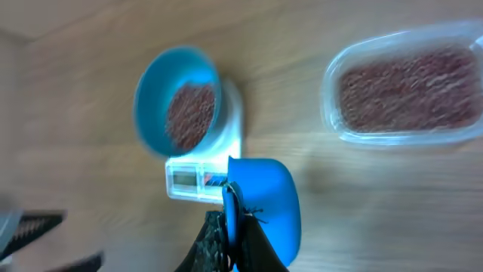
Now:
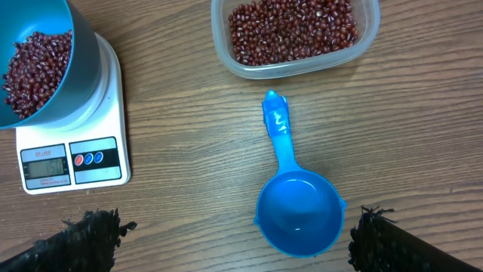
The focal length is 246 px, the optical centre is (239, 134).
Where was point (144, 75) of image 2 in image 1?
[261, 115]
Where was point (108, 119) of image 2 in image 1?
[230, 149]
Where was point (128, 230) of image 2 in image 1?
hidden
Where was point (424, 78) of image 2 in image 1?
out of view
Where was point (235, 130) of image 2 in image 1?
[335, 174]
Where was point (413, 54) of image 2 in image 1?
out of view
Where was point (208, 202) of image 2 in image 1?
[304, 231]
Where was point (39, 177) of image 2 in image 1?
[181, 183]
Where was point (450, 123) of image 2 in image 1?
out of view
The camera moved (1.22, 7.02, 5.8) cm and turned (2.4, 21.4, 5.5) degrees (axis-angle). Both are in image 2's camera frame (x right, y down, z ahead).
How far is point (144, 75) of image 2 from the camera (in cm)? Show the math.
In image 1: (261, 115)
Lens distortion: small
With the camera's turn undone = (261, 115) rotated by (-2.4, -21.4, -5.5) degrees = (166, 127)
Disparity in y = 127 - 75 = 52 px
Pixels from centre = 127 - 134 = -7 px
Depth = (focal length * move down - pixels from centre * move ahead) / disparity = (246 * 7.02 - (-7) * 5.8) / 52 = (1726.92 - (-40.6)) / 52 = 1767.52 / 52 = 34.0 cm
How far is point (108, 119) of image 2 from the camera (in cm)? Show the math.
In image 1: (230, 149)
Lens distortion: small
With the camera's turn undone = (230, 149) rotated by (-2.4, -21.4, -5.5) degrees = (134, 167)
Disparity in y = 167 - 119 = 48 px
Pixels from centre = 167 - 134 = 33 px
Depth = (focal length * move down - pixels from centre * move ahead) / disparity = (246 * 7.02 - 33 * 5.8) / 48 = (1726.92 - 191.4) / 48 = 1535.52 / 48 = 32.0 cm
